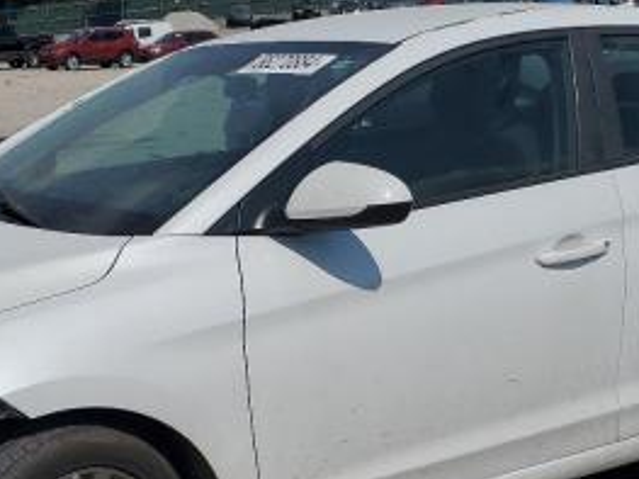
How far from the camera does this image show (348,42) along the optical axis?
4.17m

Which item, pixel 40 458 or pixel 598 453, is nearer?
pixel 40 458

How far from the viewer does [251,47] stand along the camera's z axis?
14.7 ft

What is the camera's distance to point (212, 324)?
336 centimetres

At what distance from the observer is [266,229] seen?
11.6ft

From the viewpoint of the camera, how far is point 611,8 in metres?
4.55

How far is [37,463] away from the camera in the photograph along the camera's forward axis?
10.1 ft

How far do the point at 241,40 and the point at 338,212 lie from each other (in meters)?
1.37

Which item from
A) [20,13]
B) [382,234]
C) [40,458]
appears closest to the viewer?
[40,458]

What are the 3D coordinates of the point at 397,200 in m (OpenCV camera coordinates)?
(0.19, -0.10, 3.43)

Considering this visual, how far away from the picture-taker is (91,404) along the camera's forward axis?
10.4 ft

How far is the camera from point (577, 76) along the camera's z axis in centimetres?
426

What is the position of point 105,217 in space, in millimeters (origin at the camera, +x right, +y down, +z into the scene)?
(-576, -59, 3655)

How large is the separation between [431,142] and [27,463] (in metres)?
1.54

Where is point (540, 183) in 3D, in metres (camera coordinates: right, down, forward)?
(0.65, -0.16, 4.05)

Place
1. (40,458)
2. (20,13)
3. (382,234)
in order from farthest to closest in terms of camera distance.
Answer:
1. (20,13)
2. (382,234)
3. (40,458)

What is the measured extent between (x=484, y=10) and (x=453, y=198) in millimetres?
824

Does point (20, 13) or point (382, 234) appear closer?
point (382, 234)

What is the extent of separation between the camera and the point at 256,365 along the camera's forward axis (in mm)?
3427

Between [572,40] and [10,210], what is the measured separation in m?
1.79

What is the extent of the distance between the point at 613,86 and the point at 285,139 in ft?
3.92

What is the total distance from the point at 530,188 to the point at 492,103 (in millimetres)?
285
